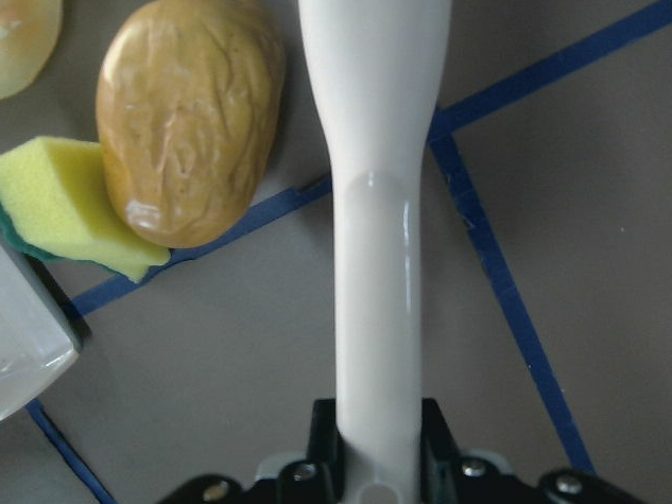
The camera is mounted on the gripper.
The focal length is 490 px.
What's the z-distance of the point at <507, 62> from the camera (centimeters)? Format: JSON
=> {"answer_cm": 19.2}
Quick one: depth of the point at <96, 437> (centimeters)? Format: JSON
=> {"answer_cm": 26.2}
Can you tell me which is farther away, the point at <392, 277> or the point at <543, 404>? Format: JSON
=> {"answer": "point at <543, 404>"}
